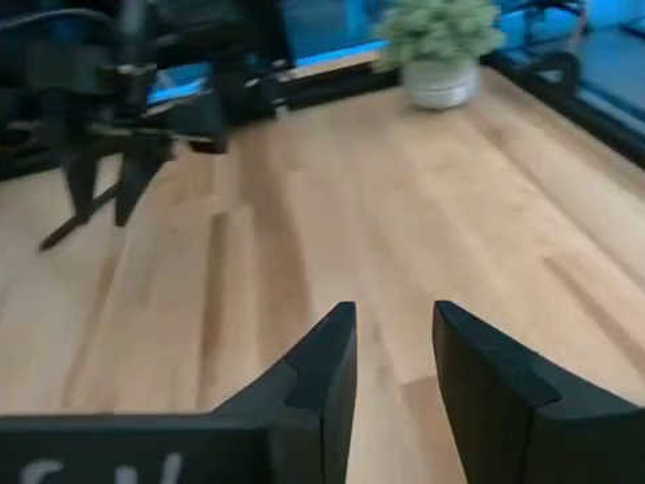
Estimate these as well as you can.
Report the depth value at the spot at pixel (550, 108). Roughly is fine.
Roughly 49cm
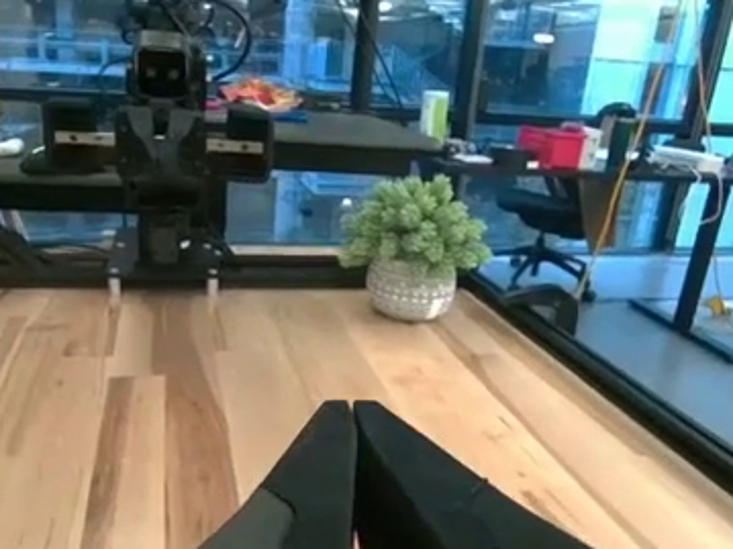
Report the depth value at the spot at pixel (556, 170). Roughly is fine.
Roughly 254cm
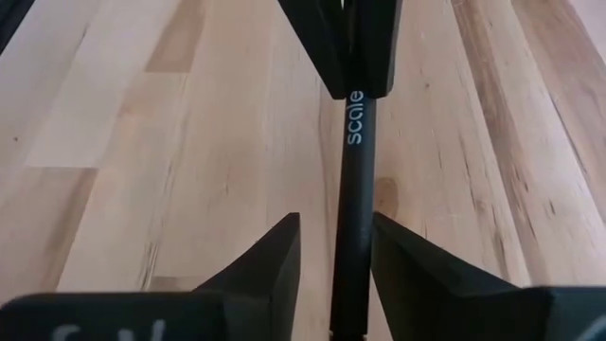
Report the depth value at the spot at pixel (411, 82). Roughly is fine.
Roughly 19cm
